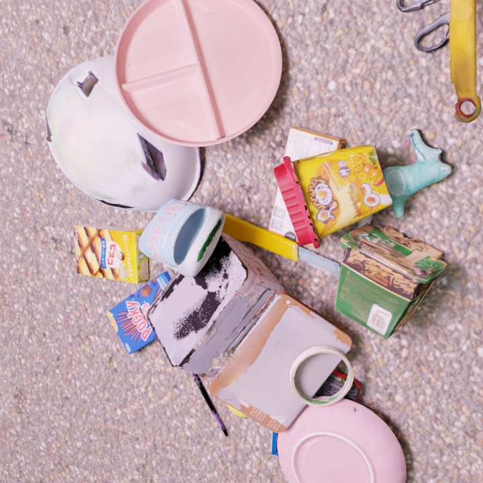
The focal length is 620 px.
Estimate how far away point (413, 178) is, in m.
0.760
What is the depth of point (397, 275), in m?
0.722
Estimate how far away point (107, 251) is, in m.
1.026
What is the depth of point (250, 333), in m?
0.789
